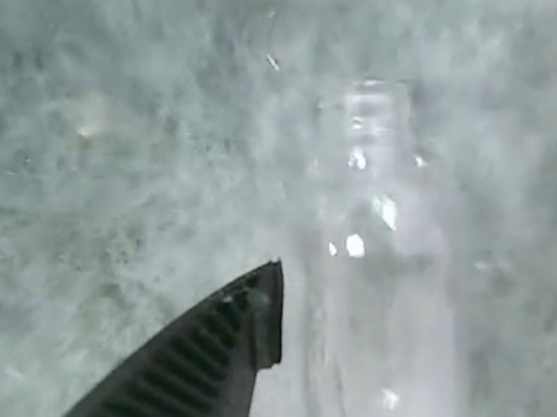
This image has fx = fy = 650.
> please estimate depth for pixel 527,277
(Unit: inches) A rough figure will do. Digits only.
7
> Using depth, how far is pixel 47,162 from the uncapped bottle at 373,196? (Unit: inches) A rough figure will do. Digits only.
3
> In this picture, how far from the camera is the uncapped bottle at 373,196? (Unit: inches) A rough figure will do. Digits only.
6
> Could you estimate how far pixel 251,2 is from the camera? (Unit: inches) A rough figure will do. Digits only.
6
> Depth estimate for pixel 475,187, please. (Unit: inches) A rough figure will do. Digits only.
6
> Now find how far pixel 475,187 is from pixel 369,377. (Unit: inches) A rough figure will do. Digits only.
2
> What's the distance from my viewpoint to pixel 47,162? (Unit: inches) A rough figure will do. Digits only.
6
